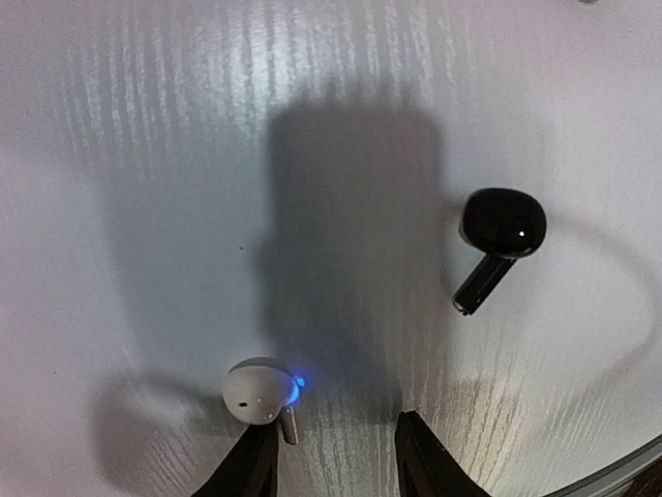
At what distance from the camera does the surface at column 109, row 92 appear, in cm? about 6.2cm
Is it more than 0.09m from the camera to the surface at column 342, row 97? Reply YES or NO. NO
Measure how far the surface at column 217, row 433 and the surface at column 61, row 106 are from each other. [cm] about 9.9cm
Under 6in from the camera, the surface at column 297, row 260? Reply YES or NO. YES
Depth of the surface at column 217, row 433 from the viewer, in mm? about 93mm
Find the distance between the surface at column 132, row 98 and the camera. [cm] about 6.3cm
